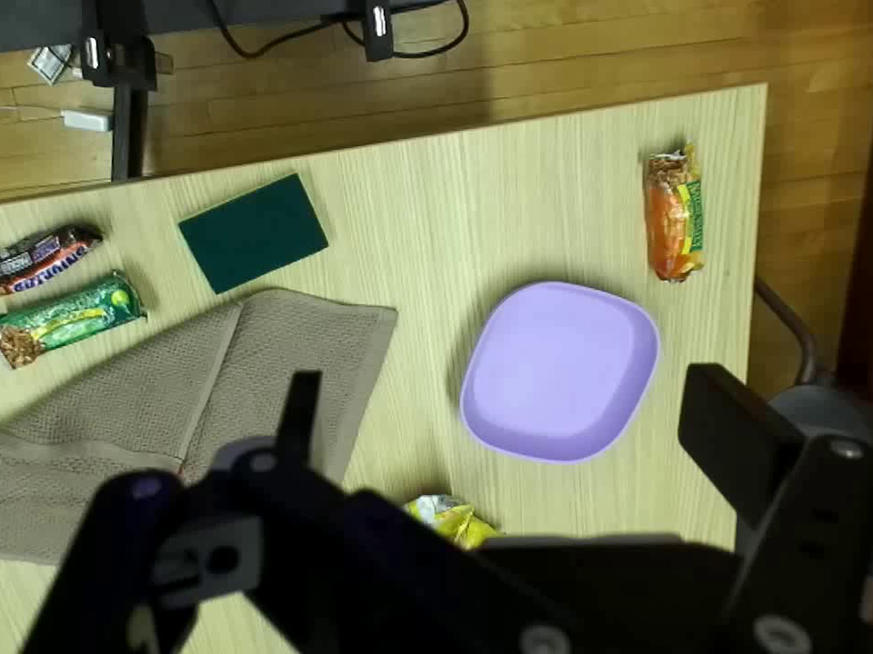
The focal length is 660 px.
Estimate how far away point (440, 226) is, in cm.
60.2
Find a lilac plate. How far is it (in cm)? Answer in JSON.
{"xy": [568, 343], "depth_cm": 65.9}
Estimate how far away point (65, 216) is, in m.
0.559
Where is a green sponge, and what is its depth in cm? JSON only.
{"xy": [257, 232], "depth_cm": 56.7}
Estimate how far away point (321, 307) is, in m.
0.613
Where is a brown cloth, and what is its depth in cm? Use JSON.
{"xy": [185, 396], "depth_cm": 62.5}
